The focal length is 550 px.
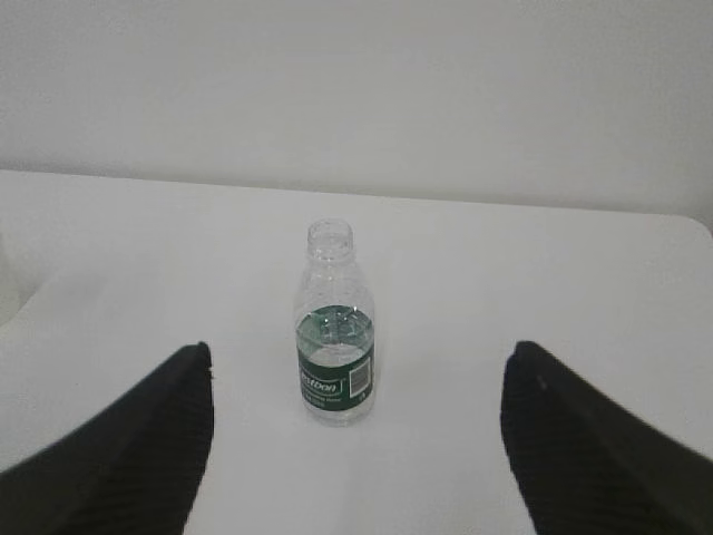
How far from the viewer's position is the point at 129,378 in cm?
47.7

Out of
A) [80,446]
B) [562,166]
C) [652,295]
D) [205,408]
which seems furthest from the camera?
[562,166]

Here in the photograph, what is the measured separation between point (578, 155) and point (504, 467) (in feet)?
1.284

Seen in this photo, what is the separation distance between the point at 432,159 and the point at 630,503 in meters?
0.628

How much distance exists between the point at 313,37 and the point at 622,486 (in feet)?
1.959

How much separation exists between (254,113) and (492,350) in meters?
0.402

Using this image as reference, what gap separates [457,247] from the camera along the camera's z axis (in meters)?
0.613

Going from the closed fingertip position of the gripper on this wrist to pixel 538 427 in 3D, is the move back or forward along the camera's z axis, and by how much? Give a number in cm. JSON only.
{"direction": "back", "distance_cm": 2.2}

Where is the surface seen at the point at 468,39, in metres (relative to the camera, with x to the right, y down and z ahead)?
(0.115, -0.219, 0.578)

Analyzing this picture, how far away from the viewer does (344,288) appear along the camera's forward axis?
14.25 inches

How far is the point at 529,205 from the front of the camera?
0.699 meters

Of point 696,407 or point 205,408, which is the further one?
point 696,407

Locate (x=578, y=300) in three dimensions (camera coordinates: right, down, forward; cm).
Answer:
(21.6, 5.2, 54.1)

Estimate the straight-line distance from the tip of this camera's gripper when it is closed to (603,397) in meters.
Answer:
0.051

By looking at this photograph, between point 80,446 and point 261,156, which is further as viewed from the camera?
point 261,156

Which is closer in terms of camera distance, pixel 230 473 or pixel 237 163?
pixel 230 473

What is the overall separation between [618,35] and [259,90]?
1.290 feet

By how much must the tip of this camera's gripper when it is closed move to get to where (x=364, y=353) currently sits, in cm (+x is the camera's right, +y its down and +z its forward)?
(0.5, 5.1, 26.9)

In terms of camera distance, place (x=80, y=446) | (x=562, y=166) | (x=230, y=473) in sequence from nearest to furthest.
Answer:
(x=80, y=446) → (x=230, y=473) → (x=562, y=166)

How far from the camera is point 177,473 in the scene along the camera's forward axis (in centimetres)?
9.9

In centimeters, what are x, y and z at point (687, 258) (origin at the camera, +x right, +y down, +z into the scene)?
(35.1, 1.1, 58.8)

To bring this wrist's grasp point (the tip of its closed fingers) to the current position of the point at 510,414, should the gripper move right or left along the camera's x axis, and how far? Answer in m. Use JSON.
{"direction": "right", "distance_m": 0.033}

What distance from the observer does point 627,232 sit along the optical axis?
0.627 m

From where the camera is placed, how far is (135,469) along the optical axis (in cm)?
8.3

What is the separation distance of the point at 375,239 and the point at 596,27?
12.31 inches

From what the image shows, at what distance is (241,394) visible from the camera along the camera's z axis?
0.461 meters

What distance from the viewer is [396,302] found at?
0.546 meters
